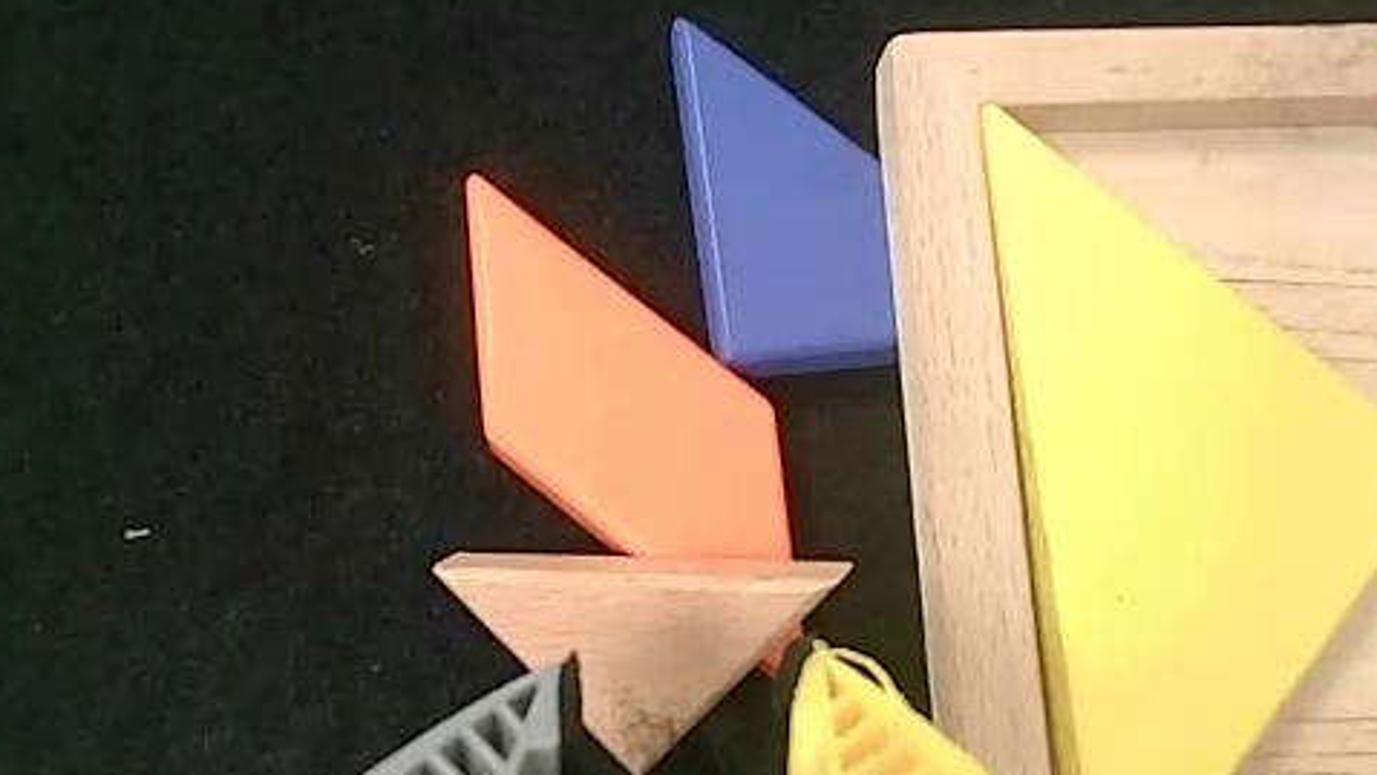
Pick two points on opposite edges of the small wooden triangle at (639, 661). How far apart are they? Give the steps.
Physical size ≈ 2.5 cm
Opposite edges: (636, 773), (642, 560)
Size in pixels = √((642 - 636)² + (773 - 560)²) = 213 px
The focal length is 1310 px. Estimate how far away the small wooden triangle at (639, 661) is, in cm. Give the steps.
Depth = focal length · physical size / size in pixels = 1310 · 2.5 / 213 = 15.4 cm
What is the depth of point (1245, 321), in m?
0.156
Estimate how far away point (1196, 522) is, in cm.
15.1
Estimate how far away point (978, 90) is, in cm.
16.6
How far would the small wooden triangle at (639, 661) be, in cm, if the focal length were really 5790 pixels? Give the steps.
Depth = focal length · physical size / size in pixels = 5790 · 2.5 / 213 = 68.0 cm
